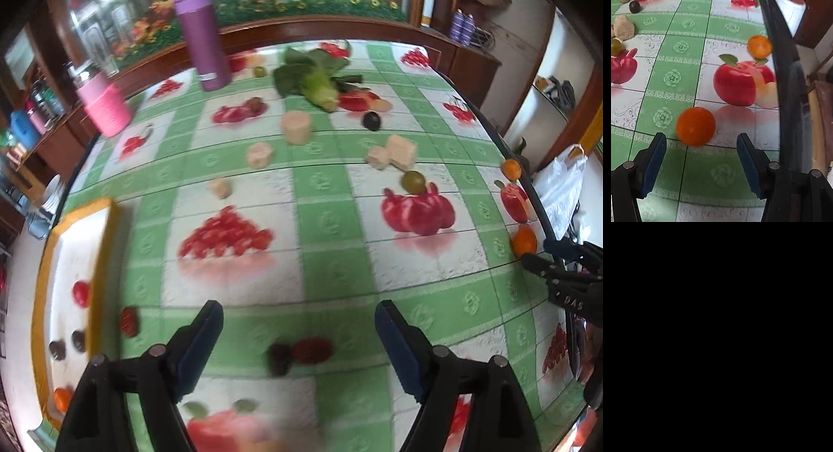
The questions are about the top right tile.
Check whether the width of the orange at pixel (695,126) is under 2.6 inches. yes
